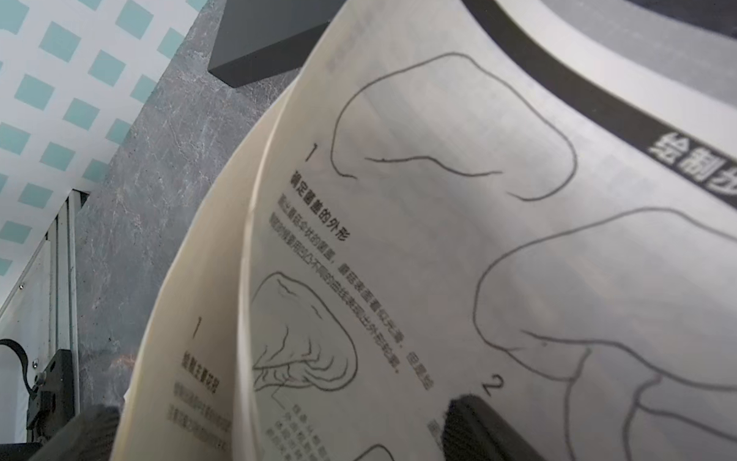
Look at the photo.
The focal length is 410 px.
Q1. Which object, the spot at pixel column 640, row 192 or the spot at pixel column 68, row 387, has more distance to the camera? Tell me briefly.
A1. the spot at pixel column 68, row 387

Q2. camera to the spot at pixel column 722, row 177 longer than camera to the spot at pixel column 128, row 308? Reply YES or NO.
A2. NO

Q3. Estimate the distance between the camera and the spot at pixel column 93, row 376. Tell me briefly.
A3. 0.299 m or so.

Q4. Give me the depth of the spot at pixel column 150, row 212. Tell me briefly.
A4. 0.318 m.

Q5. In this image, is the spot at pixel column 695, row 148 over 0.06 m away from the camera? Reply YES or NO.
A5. YES

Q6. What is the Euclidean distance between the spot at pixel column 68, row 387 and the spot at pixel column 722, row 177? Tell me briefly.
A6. That's roughly 0.410 m.

